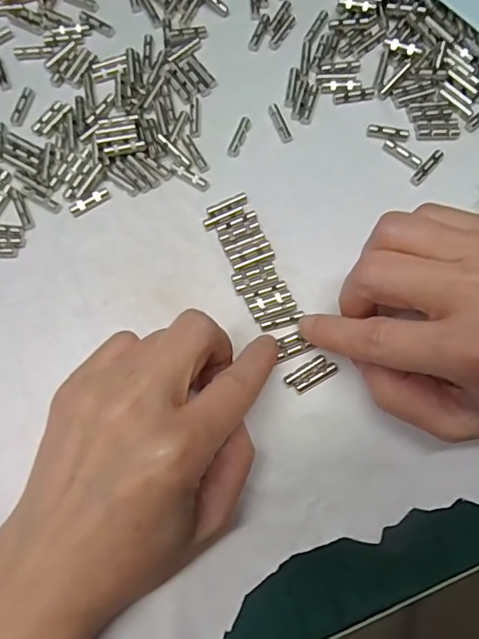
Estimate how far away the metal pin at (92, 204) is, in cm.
23.4
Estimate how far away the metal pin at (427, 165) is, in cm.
23.6
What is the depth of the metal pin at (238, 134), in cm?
24.1
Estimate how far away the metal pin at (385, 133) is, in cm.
23.9
